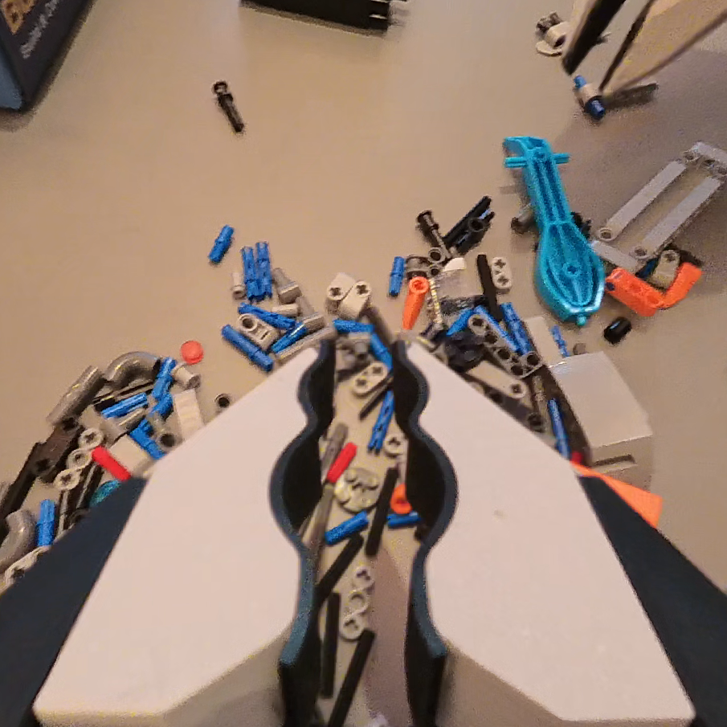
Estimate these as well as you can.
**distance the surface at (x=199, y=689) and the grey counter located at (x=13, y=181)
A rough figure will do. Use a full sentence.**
The direct distance between the surface at (x=199, y=689) and the grey counter located at (x=13, y=181) works out to 0.27 meters.

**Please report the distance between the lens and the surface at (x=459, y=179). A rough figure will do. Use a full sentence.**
The depth at the surface at (x=459, y=179) is 0.29 meters.

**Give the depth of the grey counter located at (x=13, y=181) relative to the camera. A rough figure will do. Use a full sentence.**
In camera coordinates, the grey counter located at (x=13, y=181) has a depth of 0.27 meters.

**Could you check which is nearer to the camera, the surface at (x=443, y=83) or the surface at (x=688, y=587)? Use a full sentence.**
Of the surface at (x=443, y=83) and the surface at (x=688, y=587), the camera is closer to the surface at (x=688, y=587).

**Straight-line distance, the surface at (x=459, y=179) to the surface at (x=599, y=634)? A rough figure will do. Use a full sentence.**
As the crow flies, the surface at (x=459, y=179) to the surface at (x=599, y=634) is 0.25 meters.

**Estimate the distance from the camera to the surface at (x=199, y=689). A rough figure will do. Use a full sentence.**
The surface at (x=199, y=689) is at a depth of 0.06 meters.

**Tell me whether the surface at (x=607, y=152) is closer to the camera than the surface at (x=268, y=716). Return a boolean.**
False

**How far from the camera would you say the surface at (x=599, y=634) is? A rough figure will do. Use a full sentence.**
The distance from the camera to the surface at (x=599, y=634) is 0.07 meters.

